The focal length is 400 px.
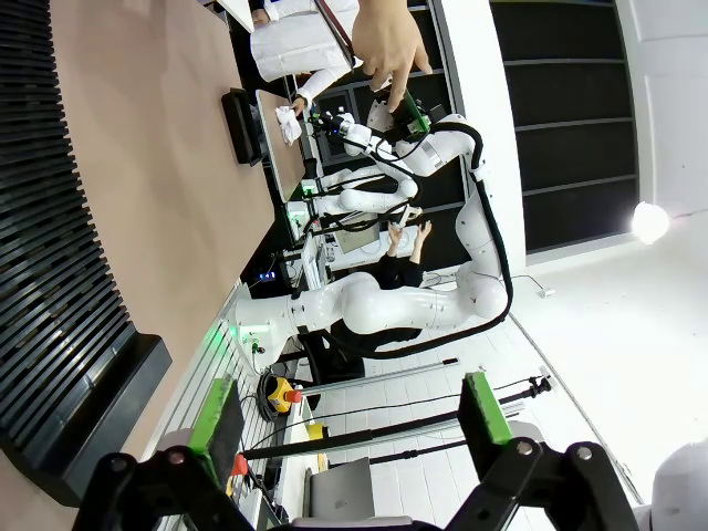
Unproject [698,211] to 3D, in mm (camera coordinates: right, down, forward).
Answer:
(4527, -783, 3811)

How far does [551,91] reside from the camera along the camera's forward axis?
4.537 m

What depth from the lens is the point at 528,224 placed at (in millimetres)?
5278

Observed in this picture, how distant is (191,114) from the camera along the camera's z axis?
1.998 feet

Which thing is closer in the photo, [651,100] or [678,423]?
[678,423]

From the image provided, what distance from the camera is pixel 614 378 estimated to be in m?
3.149

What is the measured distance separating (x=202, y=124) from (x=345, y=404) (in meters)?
3.699

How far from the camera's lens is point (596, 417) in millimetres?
2860

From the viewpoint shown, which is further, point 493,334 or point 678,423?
point 493,334

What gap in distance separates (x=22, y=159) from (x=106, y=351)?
0.160 metres

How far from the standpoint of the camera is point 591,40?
165.48 inches

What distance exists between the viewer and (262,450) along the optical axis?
0.759 metres

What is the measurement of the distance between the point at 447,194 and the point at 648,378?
3.341m

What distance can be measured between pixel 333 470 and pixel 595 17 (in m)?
6.147

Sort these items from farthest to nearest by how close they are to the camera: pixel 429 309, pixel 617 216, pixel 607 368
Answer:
pixel 617 216 > pixel 607 368 > pixel 429 309

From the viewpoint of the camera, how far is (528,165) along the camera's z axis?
4943 millimetres

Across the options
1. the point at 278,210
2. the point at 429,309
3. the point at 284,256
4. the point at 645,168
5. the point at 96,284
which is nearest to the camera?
the point at 96,284

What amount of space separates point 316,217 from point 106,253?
1988mm

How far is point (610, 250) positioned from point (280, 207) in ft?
17.315

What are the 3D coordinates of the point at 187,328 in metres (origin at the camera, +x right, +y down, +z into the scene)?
(-0.210, 0.071, 0.474)

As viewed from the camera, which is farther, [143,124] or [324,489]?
[324,489]

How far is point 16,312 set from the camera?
18.2cm

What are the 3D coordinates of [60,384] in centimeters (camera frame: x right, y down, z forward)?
(-19.6, 7.5, 21.0)
